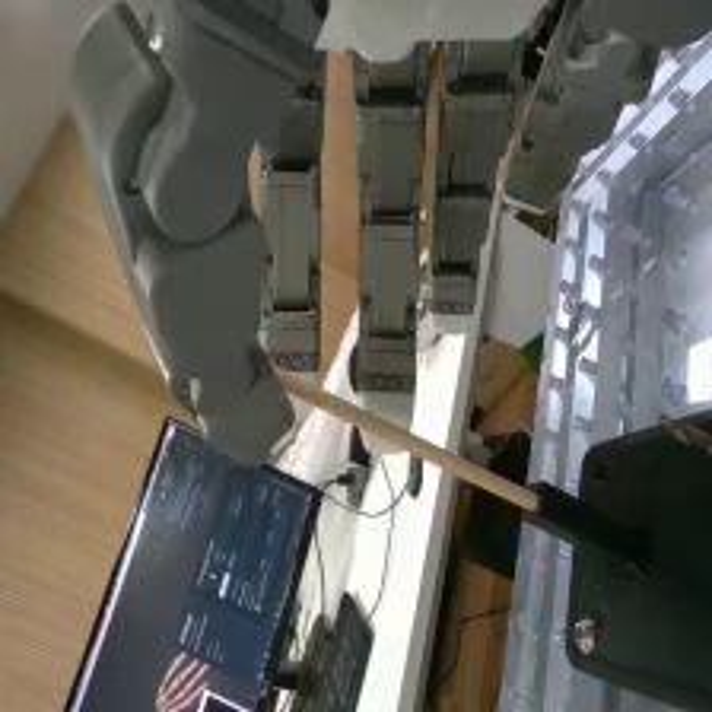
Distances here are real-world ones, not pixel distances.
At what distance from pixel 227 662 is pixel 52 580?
1.944 meters

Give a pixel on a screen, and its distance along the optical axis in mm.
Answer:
[208, 557], 808 mm

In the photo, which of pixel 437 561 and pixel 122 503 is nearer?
pixel 437 561

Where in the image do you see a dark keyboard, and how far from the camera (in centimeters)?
(341, 656), 64.5 centimeters

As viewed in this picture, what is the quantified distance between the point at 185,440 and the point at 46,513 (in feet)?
6.352

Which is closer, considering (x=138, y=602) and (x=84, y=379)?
(x=138, y=602)

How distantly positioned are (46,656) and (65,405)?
3.064ft

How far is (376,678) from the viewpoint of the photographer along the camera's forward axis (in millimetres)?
534

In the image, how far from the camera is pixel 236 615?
2.599ft

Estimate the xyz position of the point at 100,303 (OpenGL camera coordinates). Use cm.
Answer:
(-150.8, 22.2, -250.5)

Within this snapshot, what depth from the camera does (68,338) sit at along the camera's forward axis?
243.6 cm

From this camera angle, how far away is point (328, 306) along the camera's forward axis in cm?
272.3

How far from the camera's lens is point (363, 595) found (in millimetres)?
672

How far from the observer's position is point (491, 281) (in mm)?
673

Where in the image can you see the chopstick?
[414,446]

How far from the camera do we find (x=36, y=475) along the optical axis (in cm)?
224.9

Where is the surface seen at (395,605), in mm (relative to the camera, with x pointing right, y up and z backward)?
(44, -238, -546)

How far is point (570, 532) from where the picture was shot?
15.7 centimetres

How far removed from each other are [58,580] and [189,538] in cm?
189.3

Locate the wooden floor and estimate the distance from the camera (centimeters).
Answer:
(49, 446), 229.5 centimeters

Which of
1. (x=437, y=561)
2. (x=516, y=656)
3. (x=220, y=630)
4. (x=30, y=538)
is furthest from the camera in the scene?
(x=30, y=538)
